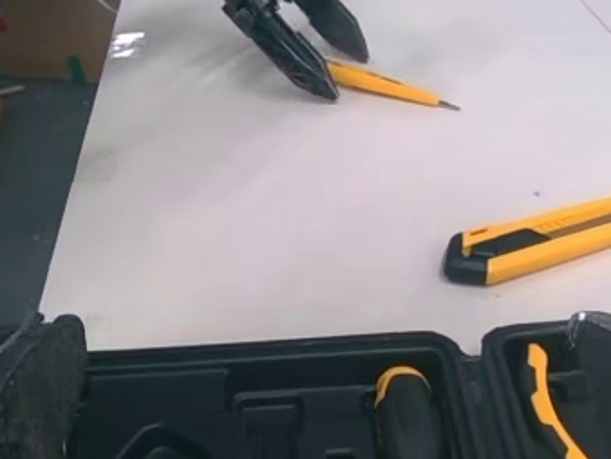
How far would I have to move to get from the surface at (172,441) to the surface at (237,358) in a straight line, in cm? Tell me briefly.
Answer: That's roughly 4.3 cm.
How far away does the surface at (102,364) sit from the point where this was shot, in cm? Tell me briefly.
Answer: It's about 29.6 cm away.
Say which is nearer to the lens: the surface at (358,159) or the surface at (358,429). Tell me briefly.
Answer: Going with the surface at (358,429).
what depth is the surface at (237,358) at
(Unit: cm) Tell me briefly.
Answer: It's roughly 29.5 cm from the lens.
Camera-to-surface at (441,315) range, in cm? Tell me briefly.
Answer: Somewhere near 33.9 cm.
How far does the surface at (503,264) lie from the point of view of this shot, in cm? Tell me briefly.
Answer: Maybe 34.9 cm.
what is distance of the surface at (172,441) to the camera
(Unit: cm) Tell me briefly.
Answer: I'd estimate 27.5 cm.
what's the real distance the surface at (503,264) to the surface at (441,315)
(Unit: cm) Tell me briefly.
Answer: Straight line: 4.1 cm.
